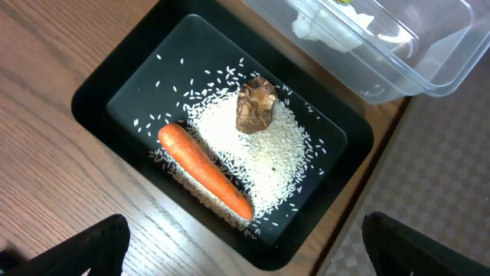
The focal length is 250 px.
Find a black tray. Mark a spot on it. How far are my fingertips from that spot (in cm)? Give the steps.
Where the fingertips would meet: at (244, 226), depth ≈ 9.5 cm
Black tray: at (187, 30), depth ≈ 29.6 cm
Ahead = object depth - fingertip depth = 29.6 - 9.5 = 20.1 cm
Right of the fingertips ≈ -6.9 cm
Down from the fingertips ≈ -16.3 cm
Distance = √(ahead² + right² + down²) = √(20.1² + (-6.9)² + (-16.3)²) = 26.8 cm
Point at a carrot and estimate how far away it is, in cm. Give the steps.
Location: (179, 144)
Edges: (163, 127), (251, 219)
Span in the image = √((251 - 163)² + (219 - 127)²) = 127 px
Physical span ≈ 13.5 cm
Distance from the camera = focal length × physical span / span in the image = 250 × 13.5 / 127 = 26.6 cm
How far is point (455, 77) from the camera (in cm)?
20.5
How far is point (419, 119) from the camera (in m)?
0.303
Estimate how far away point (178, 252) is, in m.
0.275
